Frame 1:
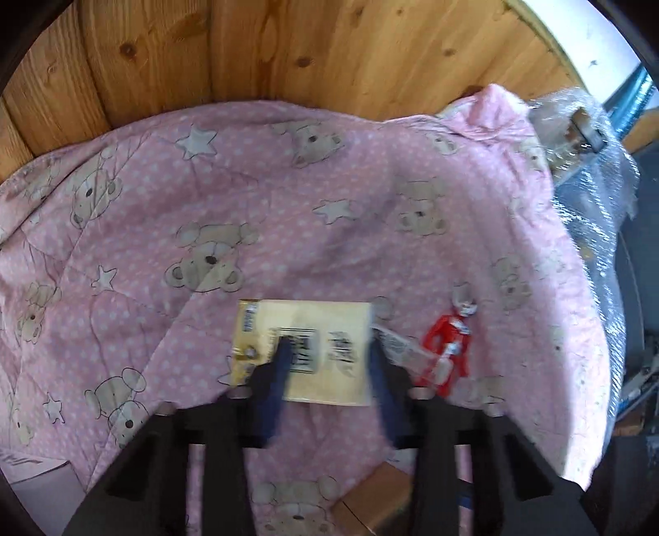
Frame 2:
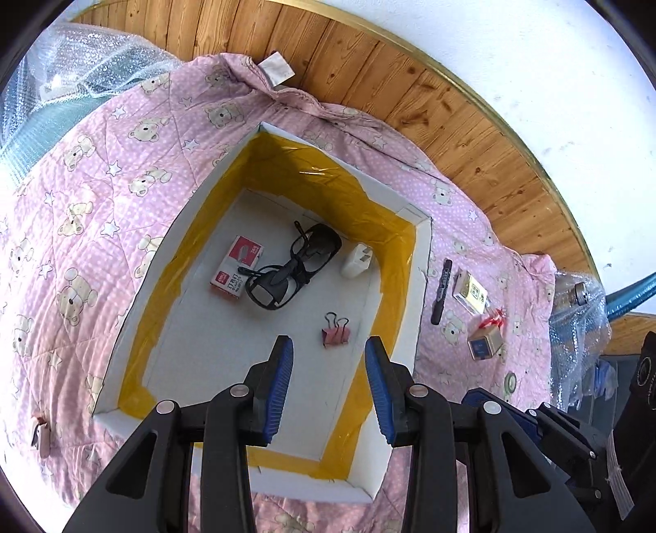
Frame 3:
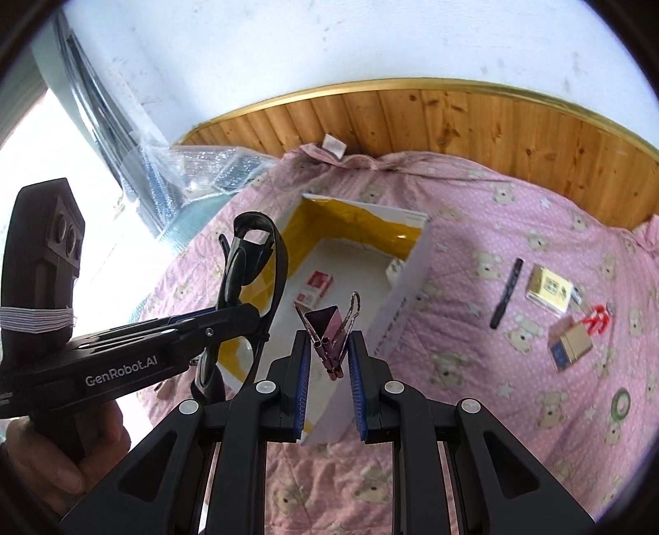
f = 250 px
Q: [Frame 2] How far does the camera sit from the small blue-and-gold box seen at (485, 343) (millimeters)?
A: 372 millimetres, roughly.
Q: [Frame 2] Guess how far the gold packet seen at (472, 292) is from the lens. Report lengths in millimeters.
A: I'd say 413 millimetres.
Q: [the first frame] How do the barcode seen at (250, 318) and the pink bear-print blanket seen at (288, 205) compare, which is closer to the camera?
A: The barcode is nearer.
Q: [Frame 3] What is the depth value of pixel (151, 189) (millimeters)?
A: About 906 millimetres.
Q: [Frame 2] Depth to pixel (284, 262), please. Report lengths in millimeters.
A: Somewhere near 313 millimetres.
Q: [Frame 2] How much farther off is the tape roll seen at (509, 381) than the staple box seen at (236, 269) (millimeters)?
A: It's 149 millimetres deeper.
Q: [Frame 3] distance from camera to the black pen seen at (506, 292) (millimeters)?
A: 315 millimetres or so.
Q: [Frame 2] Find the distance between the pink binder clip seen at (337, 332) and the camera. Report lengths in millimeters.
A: Estimated at 306 millimetres.
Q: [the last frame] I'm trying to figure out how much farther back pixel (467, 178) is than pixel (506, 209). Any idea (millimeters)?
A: I'd say 58 millimetres.
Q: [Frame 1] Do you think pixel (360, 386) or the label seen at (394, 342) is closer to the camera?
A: Pixel (360, 386), I think.
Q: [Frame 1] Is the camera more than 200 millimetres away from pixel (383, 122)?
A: Yes
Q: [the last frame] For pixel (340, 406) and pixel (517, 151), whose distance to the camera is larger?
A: Pixel (517, 151).
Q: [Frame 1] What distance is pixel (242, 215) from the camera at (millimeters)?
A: I'd estimate 164 millimetres.
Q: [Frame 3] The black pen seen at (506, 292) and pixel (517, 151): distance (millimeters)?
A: About 279 millimetres apart.
